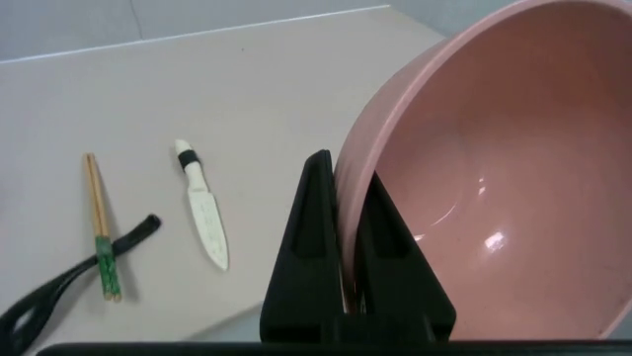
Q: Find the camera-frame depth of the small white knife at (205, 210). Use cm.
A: 36.1
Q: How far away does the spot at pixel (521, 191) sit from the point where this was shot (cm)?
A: 15.7
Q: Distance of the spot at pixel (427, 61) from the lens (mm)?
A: 88
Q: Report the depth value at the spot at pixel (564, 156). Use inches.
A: 5.8
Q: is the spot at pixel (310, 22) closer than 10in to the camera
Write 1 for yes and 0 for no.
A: 0
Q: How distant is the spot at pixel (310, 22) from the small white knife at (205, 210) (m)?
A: 0.594
